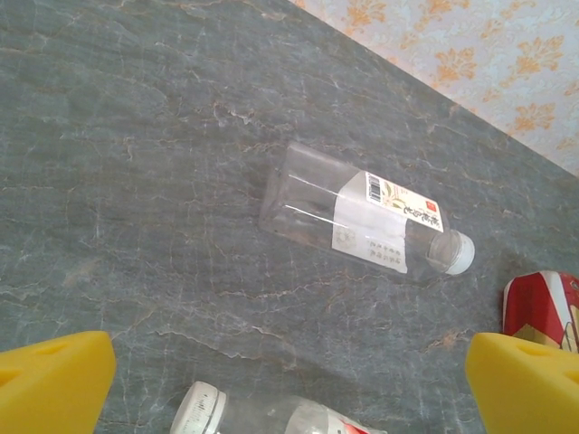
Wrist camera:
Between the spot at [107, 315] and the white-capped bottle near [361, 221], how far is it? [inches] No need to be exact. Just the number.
8
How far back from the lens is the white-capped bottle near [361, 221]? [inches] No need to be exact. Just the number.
11
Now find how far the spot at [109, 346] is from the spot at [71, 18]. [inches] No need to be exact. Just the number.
13
